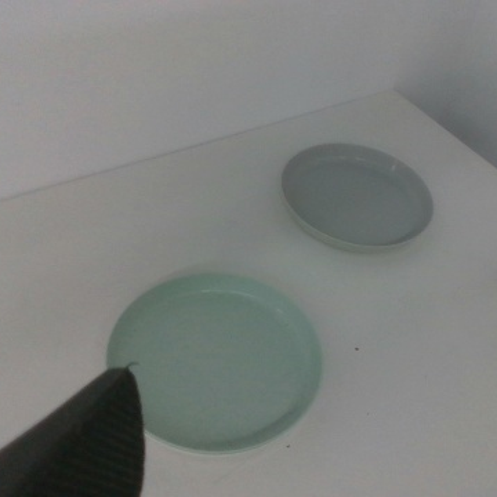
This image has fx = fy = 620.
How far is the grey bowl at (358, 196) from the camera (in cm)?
72.1
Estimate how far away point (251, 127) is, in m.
0.806
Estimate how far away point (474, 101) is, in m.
1.018
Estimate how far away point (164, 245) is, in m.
0.648
